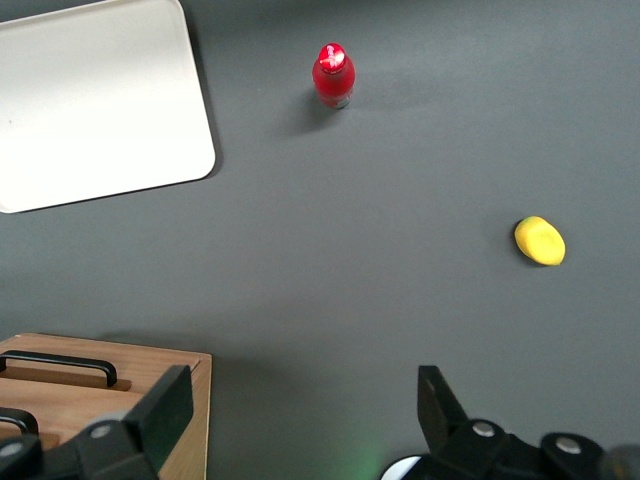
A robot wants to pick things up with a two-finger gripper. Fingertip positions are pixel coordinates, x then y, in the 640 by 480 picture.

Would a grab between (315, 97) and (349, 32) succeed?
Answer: Yes

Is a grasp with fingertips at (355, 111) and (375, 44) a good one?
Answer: No

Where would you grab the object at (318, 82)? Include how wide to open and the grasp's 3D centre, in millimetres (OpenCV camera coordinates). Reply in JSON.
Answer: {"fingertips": [[309, 50], [358, 81]], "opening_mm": 64, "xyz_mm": [10, -194, 427]}

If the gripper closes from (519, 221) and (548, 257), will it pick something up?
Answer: No

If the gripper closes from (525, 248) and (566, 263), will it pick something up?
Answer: No

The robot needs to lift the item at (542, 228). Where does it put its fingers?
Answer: [[526, 213], [544, 266]]

